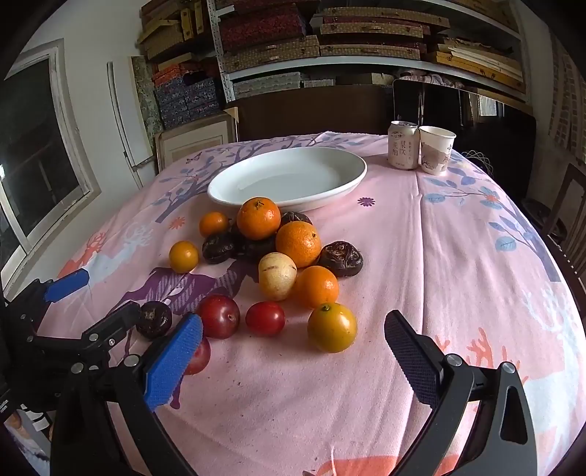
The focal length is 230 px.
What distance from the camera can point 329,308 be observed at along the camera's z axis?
0.151 metres

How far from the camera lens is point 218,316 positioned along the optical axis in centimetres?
16.5

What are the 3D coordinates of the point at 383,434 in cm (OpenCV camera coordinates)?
(5.8, 12.0, 10.1)

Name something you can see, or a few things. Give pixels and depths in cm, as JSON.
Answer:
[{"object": "yellow-orange fruit", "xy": [332, 326], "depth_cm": 14.3}, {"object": "drink can", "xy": [403, 149], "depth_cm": 35.5}, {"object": "pale yellow fruit", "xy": [277, 276], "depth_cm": 18.1}, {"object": "paper cup", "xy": [436, 153], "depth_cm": 32.0}]

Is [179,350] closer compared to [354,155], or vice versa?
[179,350]

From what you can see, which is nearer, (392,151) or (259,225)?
(259,225)

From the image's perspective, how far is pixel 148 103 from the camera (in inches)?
42.78

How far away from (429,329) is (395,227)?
5.54 inches

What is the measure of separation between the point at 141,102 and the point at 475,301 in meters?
1.836

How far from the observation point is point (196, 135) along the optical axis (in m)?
1.167

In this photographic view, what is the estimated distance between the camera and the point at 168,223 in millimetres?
346

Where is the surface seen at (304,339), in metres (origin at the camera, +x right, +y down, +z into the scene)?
(0.008, 0.072, 0.171)

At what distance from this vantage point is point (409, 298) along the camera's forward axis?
0.593ft

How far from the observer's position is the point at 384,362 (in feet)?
0.468

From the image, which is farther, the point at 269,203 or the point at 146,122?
the point at 146,122

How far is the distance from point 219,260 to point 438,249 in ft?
0.819

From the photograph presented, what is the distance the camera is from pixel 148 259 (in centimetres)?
28.0
